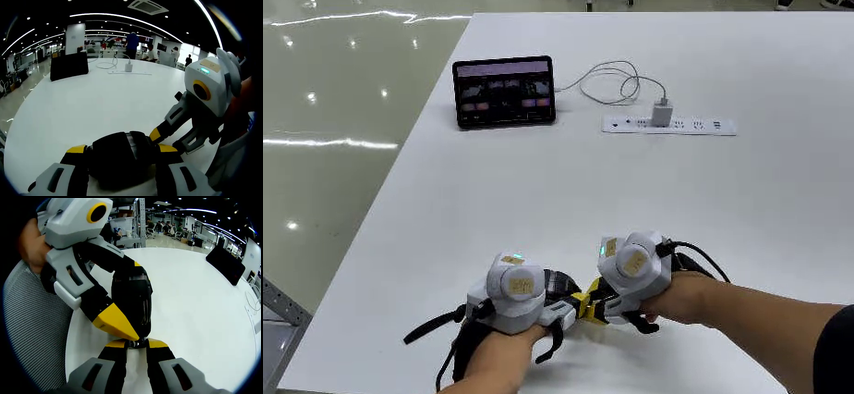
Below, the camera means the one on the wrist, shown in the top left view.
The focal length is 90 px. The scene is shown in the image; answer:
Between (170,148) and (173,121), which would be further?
(173,121)

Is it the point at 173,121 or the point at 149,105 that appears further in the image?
the point at 149,105

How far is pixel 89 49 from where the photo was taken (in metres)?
2.39

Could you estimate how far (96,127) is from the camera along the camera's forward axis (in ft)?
0.60

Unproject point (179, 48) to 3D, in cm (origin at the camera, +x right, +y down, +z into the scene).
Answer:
(388.9, -394.6, 449.8)

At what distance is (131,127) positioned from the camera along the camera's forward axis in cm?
19.7

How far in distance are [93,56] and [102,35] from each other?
399.7cm

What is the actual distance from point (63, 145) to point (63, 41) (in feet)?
20.50

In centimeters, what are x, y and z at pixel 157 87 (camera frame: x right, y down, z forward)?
(15.6, -7.7, 40.5)

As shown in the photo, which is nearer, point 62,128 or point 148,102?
point 62,128

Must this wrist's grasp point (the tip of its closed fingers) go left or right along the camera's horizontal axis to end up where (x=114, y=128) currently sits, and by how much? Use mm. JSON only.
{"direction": "left", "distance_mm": 29}

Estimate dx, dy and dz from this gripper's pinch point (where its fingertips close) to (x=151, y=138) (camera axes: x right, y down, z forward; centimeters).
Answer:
(4.3, 0.5, 2.8)

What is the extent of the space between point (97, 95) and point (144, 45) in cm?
481.9

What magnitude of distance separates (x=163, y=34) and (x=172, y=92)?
657.6 centimetres

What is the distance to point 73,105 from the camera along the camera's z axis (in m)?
0.22

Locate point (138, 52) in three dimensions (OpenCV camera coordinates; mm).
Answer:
(583, -2386, 3573)

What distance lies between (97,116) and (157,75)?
547 millimetres

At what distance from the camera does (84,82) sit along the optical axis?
0.35 m

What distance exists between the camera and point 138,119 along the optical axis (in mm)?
222

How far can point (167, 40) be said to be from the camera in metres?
5.14

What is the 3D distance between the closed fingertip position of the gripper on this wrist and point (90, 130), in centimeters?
9.9

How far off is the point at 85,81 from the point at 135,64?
587mm

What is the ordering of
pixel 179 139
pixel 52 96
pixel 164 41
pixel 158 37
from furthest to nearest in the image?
pixel 164 41 > pixel 158 37 > pixel 52 96 > pixel 179 139

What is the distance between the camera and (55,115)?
17.9cm

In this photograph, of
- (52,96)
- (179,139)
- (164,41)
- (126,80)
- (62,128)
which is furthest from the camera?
(164,41)

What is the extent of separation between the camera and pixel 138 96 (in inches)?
12.22

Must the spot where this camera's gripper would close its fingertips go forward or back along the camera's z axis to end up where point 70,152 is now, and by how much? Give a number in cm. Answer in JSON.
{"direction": "back", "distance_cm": 4.4}
